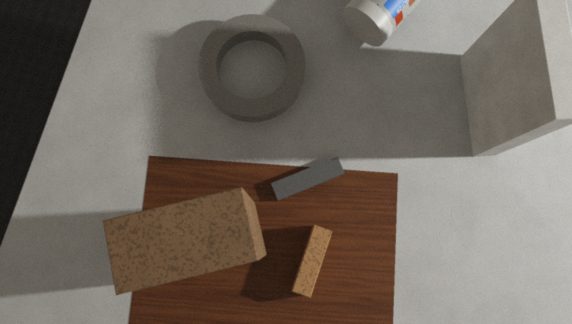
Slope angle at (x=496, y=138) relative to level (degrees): 90 degrees
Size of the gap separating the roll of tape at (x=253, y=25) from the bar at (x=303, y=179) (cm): 6.7 centimetres
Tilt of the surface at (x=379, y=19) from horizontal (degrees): 25 degrees
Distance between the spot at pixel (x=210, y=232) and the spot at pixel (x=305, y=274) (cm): 14.9 centimetres
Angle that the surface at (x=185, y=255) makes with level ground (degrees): 0 degrees
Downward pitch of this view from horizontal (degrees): 80 degrees
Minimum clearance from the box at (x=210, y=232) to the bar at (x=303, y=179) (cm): 2.4 centimetres
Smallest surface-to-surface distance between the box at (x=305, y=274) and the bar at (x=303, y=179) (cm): 3.8 centimetres
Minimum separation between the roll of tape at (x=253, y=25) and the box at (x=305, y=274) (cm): 12.4 centimetres
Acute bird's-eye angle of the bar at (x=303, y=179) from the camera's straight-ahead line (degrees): 68 degrees
